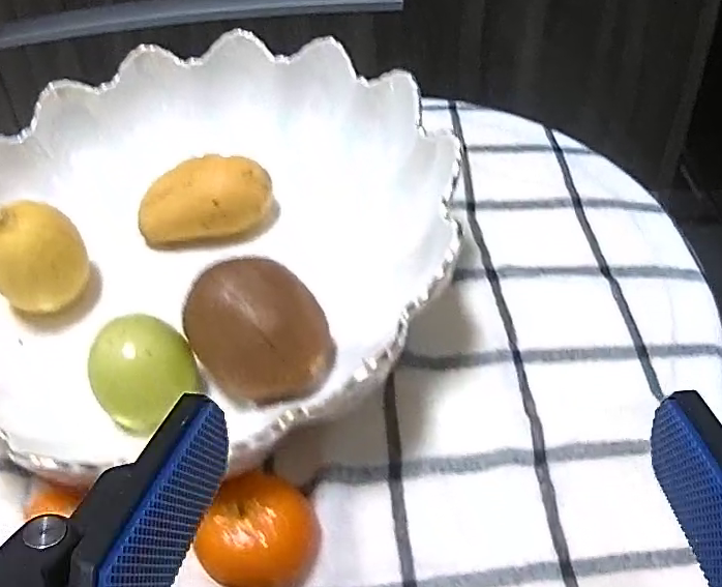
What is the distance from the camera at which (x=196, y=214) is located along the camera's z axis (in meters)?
0.327

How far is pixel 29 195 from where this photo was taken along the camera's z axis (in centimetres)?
34.6

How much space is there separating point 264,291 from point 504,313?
4.82 inches

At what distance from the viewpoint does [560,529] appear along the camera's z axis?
236mm

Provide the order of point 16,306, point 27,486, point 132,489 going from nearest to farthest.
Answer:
point 132,489 < point 27,486 < point 16,306

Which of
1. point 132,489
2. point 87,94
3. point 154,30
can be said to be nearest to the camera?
point 132,489

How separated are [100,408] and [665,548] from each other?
25.3 cm

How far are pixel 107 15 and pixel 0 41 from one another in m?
0.183

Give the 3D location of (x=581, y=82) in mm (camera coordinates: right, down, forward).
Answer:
(296, -283, 793)

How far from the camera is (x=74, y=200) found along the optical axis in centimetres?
36.3

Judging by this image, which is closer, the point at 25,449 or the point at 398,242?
the point at 25,449

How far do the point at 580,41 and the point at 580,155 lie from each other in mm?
453

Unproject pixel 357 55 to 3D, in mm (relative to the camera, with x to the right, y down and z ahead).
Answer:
(-9, -302, 777)

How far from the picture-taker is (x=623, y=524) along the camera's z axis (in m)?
0.233

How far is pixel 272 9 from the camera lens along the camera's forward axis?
28.47 inches

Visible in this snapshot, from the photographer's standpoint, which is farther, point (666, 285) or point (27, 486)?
point (666, 285)

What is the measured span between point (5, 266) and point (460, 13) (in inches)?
24.93

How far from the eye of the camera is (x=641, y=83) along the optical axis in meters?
0.788

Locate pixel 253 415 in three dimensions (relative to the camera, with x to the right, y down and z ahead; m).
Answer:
(-0.046, 0.052, 0.268)

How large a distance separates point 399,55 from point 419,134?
514mm

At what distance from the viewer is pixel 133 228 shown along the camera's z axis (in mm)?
361

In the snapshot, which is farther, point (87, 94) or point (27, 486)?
point (87, 94)

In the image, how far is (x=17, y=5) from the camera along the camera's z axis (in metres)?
0.716
